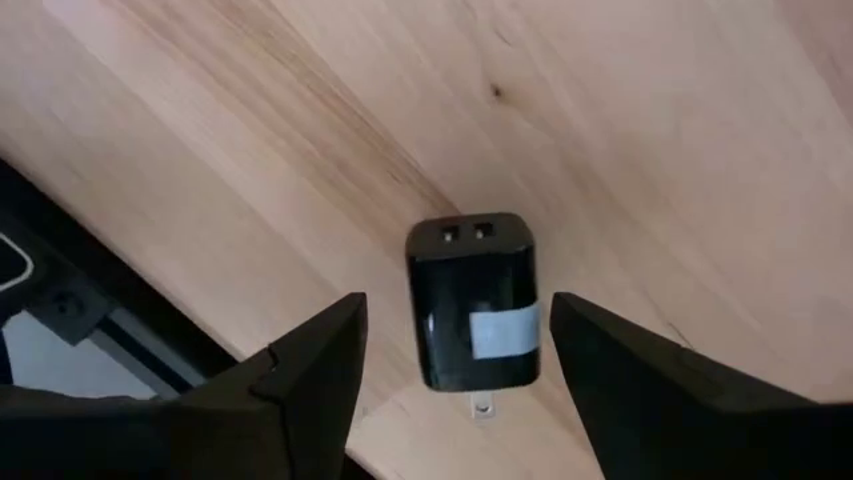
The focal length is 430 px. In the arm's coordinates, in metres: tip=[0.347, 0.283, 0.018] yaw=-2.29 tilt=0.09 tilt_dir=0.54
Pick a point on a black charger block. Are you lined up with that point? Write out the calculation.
Black charger block: at (473, 318)
Going straight down, the gripper lands at: (466, 311)
Offset right in the picture ≈ 0.001 m
Offset up in the picture ≈ 0.000 m
Picture right, in the arm's axes = (cos(yaw), sin(yaw)) = (cos(-2.29), sin(-2.29)) = (-0.659, -0.752)
Picture up, in the arm's axes = (-sin(yaw), cos(yaw)) = (0.752, -0.659)
Move = offset right × picture right + offset up × picture up = 0.001 × (-0.659, -0.752) + 0.000 × (0.752, -0.659) = (-0.001, -0.001) m
New position = tip + move = (0.347, 0.283) + (-0.001, -0.001) = (0.346, 0.282) m
Length of the move = √((-0.001)² + (-0.001)²) = 0.001 m
Lined up (within 0.02 m)? 0.001 < 0.02, so yes
